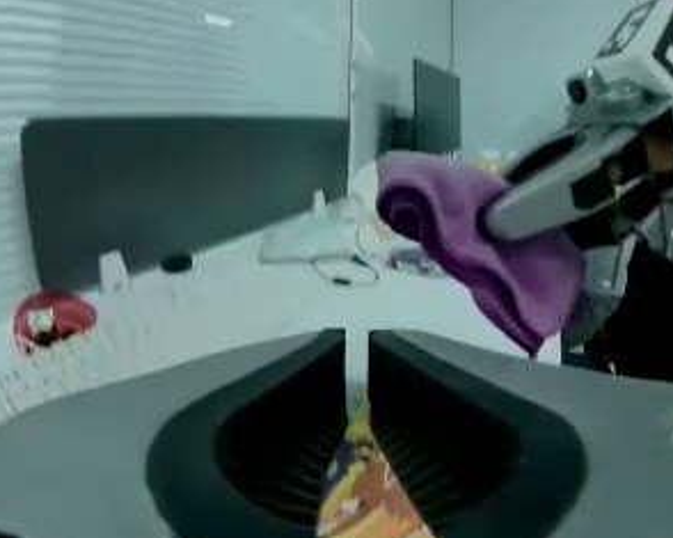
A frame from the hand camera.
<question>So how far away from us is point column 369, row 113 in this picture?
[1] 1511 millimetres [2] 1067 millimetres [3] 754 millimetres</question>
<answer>2</answer>
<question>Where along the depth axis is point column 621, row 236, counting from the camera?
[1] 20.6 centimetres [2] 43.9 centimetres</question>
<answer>1</answer>
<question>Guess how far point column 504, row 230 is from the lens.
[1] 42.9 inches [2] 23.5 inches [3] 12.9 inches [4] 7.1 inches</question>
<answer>4</answer>
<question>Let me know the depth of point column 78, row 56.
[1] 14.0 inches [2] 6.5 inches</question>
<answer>1</answer>
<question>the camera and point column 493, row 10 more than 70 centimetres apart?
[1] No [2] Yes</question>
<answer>2</answer>
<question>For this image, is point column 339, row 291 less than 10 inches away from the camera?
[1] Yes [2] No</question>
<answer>2</answer>
